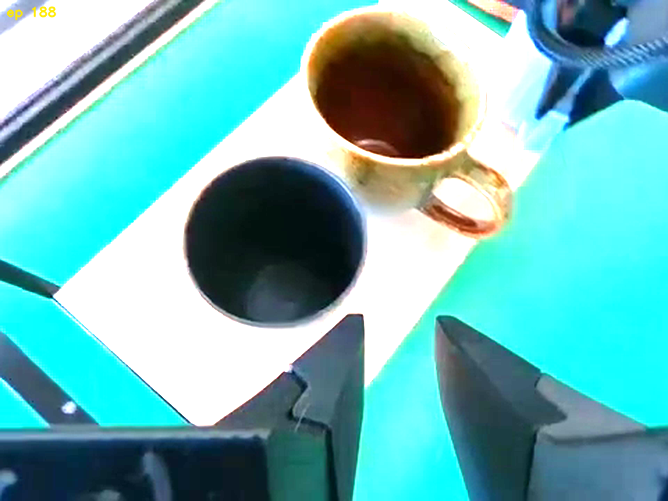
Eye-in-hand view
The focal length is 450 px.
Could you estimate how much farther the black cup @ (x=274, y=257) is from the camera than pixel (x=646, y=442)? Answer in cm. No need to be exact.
27 cm
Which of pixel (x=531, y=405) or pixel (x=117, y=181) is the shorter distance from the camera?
pixel (x=531, y=405)
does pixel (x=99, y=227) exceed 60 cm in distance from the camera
no
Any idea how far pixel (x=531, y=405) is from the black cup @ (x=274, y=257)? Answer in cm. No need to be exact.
25 cm
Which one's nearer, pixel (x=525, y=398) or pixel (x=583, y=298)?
pixel (x=525, y=398)
